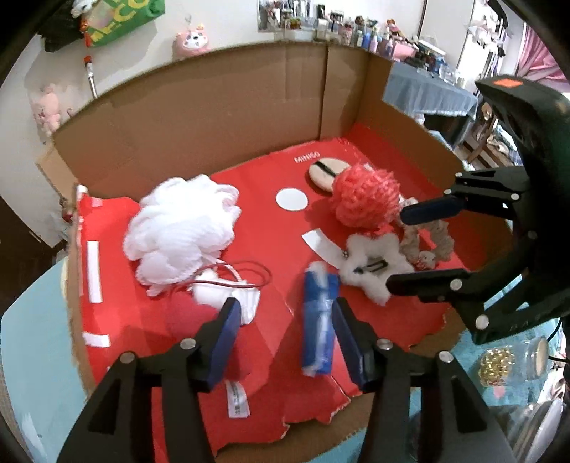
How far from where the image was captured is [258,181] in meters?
0.227

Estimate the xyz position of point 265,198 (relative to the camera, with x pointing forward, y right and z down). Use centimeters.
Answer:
(21.5, -2.0, -4.9)

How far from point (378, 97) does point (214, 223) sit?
0.250 metres

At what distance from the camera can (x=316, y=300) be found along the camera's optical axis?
145 millimetres

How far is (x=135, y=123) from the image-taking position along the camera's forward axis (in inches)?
5.29

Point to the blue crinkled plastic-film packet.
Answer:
(319,320)

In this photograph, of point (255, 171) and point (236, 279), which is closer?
point (236, 279)

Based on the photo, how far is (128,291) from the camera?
14.0 cm

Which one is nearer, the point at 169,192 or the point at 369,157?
the point at 169,192

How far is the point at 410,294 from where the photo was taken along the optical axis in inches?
4.79

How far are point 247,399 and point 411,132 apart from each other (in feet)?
1.007

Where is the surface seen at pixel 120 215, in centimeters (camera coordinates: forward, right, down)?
(17.0, -16.4, -3.2)

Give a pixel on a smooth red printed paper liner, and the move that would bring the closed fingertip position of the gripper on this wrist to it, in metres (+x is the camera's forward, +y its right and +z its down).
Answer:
[271,256], offset (0.053, -0.012, -0.027)

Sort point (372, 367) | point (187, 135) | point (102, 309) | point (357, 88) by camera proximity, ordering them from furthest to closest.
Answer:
point (357, 88) > point (187, 135) > point (102, 309) > point (372, 367)

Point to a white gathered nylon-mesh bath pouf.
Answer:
(181,228)

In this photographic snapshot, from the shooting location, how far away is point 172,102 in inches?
5.55

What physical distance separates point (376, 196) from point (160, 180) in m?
0.212

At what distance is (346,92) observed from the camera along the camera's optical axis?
214 mm

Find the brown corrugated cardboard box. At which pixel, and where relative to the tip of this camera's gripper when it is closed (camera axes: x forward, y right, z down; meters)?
(221, 107), offset (0.040, -0.061, -0.168)

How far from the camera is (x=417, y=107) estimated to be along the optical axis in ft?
2.208

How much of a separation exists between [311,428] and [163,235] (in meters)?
0.153
